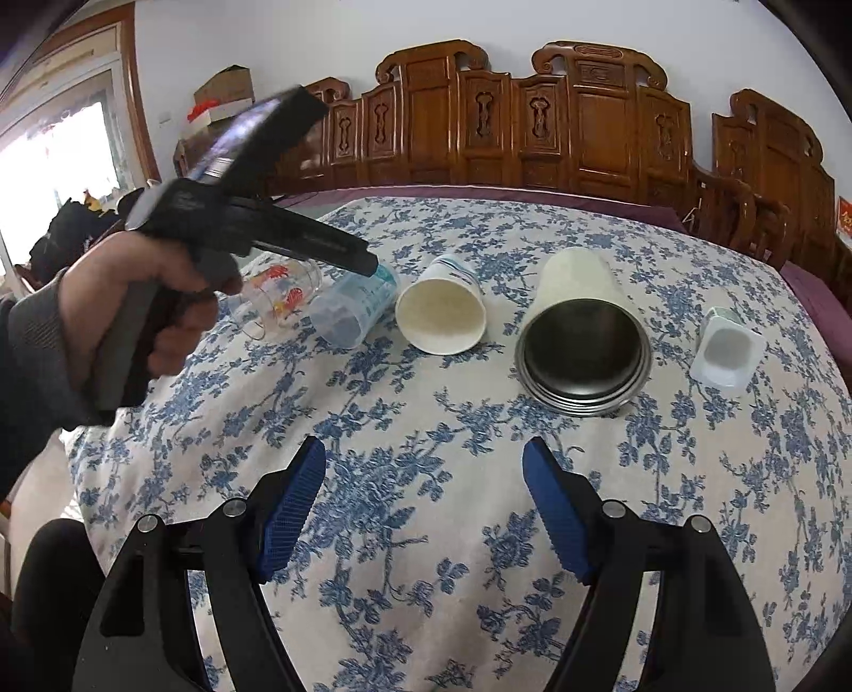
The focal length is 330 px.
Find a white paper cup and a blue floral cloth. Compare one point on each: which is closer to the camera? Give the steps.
White paper cup: at (439, 311), depth ≈ 25.9 cm
Blue floral cloth: at (424, 575), depth ≈ 14.9 cm
Compare the depths: 14.9 < 25.9
Closer: blue floral cloth
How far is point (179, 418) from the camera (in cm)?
25.5
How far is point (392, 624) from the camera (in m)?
0.13
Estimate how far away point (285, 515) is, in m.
0.07
